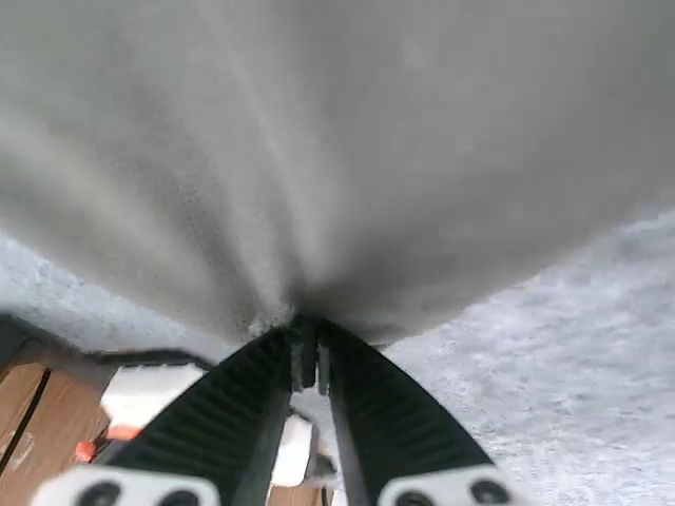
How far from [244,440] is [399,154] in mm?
66

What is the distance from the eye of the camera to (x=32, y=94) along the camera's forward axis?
114 millimetres

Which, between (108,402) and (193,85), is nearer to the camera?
(193,85)

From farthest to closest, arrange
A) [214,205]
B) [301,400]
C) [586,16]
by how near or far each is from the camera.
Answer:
[301,400], [214,205], [586,16]

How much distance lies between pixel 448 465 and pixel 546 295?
0.067m

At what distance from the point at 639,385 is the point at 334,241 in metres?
0.110

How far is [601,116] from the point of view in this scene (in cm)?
9.5

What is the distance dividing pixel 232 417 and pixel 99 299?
0.399 ft

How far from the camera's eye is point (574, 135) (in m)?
0.096

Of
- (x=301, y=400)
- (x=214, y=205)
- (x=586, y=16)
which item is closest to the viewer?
(x=586, y=16)

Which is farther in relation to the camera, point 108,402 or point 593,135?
point 108,402

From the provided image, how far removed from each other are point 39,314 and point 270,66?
0.580 feet

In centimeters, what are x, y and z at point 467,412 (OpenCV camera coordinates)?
(4.8, 6.3, 18.9)

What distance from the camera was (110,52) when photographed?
0.335 feet

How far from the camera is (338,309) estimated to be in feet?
0.468

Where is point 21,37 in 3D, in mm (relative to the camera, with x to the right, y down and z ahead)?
(-71, -47, 103)

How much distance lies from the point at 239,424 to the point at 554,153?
82 mm

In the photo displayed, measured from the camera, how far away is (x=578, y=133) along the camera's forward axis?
0.315 feet

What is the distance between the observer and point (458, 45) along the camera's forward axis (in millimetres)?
88

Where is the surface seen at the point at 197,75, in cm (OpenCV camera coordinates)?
(-3.2, -3.8, 10.2)

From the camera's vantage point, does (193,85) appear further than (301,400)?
No

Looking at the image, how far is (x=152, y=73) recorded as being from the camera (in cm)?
10.4

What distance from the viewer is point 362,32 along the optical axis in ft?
0.288
